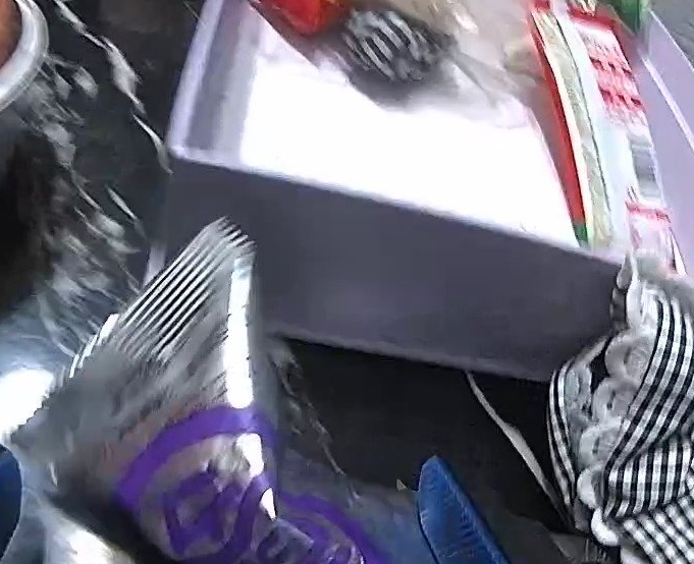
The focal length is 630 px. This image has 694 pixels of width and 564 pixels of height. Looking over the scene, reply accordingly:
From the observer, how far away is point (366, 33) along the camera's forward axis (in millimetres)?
233

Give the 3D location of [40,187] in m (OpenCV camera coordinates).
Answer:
(-0.097, -0.031, 0.181)

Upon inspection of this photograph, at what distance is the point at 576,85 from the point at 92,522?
24.5 cm

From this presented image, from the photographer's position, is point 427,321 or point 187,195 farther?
point 427,321

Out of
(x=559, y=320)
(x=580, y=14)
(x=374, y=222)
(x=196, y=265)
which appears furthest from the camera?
(x=580, y=14)

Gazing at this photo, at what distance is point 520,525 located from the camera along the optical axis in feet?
0.306

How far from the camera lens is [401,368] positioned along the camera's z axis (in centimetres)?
18.3

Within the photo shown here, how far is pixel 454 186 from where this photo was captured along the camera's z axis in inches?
9.18

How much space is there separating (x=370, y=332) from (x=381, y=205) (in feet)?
0.163

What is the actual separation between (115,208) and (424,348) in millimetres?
104

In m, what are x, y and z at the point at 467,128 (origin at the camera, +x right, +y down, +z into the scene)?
(0.053, -0.064, 0.258)

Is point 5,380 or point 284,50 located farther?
point 284,50

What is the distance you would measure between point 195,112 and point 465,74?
0.181m

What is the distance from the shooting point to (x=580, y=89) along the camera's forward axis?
0.250m

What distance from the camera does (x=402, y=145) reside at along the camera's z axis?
0.782ft

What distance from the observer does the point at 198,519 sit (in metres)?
0.104

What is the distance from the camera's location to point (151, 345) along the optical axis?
0.382 feet

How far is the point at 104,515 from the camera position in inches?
5.22

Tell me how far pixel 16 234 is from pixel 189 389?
0.097m

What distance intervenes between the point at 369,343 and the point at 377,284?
0.027 meters

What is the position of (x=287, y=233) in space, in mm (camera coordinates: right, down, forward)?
(-13, -11, 143)

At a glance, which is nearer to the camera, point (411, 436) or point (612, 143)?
point (411, 436)

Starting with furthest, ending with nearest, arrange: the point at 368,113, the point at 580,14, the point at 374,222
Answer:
1. the point at 580,14
2. the point at 368,113
3. the point at 374,222
